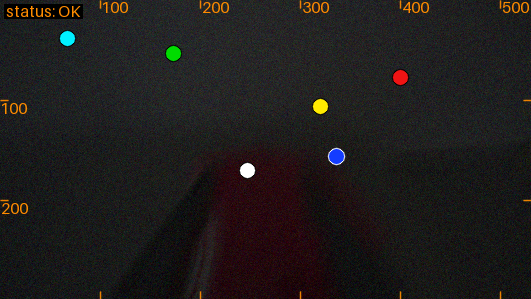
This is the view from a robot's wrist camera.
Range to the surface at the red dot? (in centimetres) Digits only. 44.1
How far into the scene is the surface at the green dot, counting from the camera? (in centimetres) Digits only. 37.6
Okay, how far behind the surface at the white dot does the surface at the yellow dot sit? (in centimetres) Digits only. 21.8
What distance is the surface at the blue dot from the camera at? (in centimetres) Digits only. 37.1
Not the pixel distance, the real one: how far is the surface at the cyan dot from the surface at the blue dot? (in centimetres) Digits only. 52.3
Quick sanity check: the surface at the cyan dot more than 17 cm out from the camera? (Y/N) Y.
